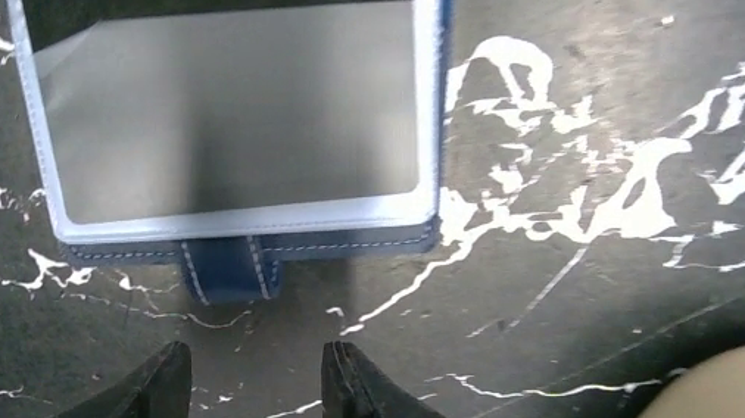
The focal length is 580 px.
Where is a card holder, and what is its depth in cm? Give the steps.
Pixel: (231, 84)
Opposite edges: (28, 114), (442, 114)
Span in pixels = 442 − 28 = 414 px
Actual span ≈ 9.5 cm
Distance from the camera = focal length × actual span / span in pixels = 580 × 9.5 / 414 = 13.3 cm
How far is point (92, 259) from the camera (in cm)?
15.9
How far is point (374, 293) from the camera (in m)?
0.168
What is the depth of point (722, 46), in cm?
13.9
